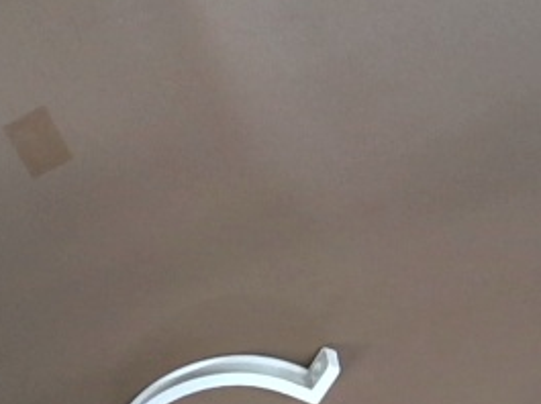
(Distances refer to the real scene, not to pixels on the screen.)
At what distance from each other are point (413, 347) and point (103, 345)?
0.17 meters

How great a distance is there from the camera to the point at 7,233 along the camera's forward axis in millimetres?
411

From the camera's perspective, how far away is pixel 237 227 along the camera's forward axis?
422 mm

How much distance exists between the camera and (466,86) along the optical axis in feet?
1.38

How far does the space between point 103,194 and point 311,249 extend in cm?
11.4

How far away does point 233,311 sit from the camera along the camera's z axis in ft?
1.41

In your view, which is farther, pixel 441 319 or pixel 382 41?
pixel 441 319

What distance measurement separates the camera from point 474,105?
0.42 m

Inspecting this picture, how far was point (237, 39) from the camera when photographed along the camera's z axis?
0.41 meters

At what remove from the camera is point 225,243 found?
16.67 inches

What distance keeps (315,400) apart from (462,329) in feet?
0.31

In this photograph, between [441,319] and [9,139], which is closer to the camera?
[9,139]

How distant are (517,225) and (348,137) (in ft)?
0.35

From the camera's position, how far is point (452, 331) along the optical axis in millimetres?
446

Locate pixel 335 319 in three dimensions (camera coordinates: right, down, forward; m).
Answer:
(0.036, 0.066, 0.438)

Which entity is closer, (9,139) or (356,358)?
(9,139)

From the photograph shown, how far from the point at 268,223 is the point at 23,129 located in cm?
13.4

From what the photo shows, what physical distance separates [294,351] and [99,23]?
20.1 cm

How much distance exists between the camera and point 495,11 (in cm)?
41.5

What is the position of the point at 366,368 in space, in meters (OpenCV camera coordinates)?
(0.055, 0.095, 0.445)

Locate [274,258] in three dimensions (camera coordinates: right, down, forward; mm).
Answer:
(2, 31, 427)
